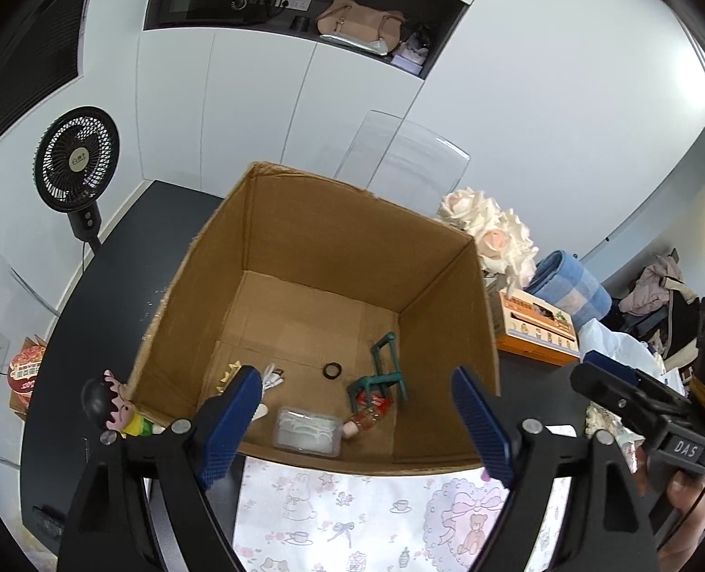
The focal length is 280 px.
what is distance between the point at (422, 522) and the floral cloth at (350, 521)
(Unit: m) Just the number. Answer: 0.121
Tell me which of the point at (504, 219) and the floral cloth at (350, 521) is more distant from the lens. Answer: point at (504, 219)
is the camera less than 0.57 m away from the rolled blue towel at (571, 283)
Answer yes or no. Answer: no
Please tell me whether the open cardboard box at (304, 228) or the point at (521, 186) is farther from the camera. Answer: point at (521, 186)
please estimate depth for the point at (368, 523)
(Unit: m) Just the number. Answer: 0.296
